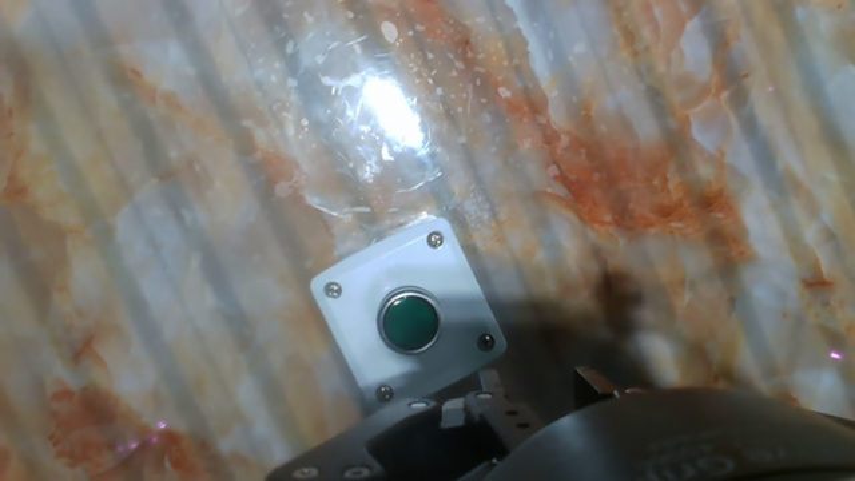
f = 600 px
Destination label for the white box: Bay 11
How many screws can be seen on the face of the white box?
Four
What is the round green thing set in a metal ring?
A push button
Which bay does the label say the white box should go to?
The label says it should go to Bay 11.
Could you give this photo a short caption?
Robot gripper beside a boxed control on a marbled surface
